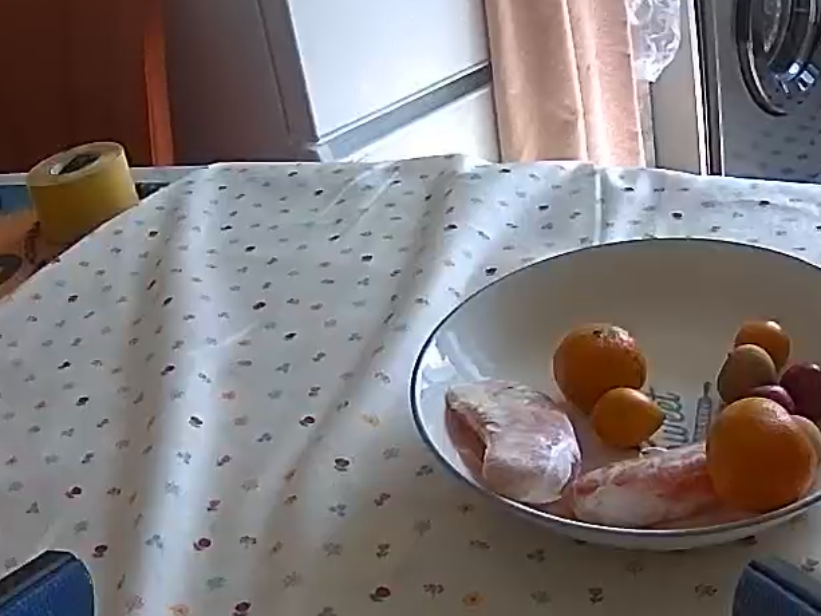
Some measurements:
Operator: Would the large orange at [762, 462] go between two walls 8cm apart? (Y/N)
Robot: Y
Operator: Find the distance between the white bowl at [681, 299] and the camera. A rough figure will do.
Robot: 47cm
